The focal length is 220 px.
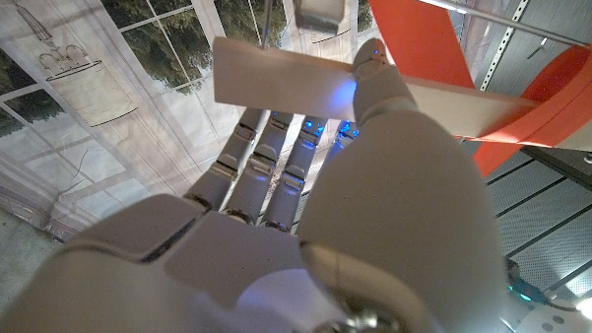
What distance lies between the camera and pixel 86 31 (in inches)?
16.81

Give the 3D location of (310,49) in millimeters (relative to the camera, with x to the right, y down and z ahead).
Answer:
(39, -286, 593)

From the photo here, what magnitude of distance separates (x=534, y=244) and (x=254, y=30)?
1.80m

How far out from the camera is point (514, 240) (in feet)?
4.25

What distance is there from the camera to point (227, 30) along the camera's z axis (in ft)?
1.66

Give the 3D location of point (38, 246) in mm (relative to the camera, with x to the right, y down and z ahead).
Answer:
(-771, 223, 649)

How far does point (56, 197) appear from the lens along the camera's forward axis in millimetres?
594

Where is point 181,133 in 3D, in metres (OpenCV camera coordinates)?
(-0.315, -0.083, 0.606)

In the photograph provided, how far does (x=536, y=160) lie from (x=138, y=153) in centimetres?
234.8

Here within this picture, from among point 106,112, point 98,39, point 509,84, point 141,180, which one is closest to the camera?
point 98,39

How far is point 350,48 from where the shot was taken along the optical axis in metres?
0.63

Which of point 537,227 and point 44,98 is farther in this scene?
point 537,227

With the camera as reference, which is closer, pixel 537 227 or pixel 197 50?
pixel 197 50

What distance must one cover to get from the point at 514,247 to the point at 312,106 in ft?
5.83

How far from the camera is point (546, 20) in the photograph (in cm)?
141.6

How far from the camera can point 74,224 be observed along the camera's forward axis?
657mm

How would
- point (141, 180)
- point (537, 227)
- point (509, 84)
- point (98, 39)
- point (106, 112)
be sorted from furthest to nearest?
point (509, 84), point (537, 227), point (141, 180), point (106, 112), point (98, 39)

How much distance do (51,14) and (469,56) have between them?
3.747 ft

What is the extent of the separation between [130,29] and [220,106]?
22.4cm

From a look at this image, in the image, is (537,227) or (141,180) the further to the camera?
(537,227)

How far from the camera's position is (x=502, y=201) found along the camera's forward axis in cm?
144.6

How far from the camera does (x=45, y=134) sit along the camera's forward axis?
50.3 centimetres

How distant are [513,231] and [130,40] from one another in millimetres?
1975
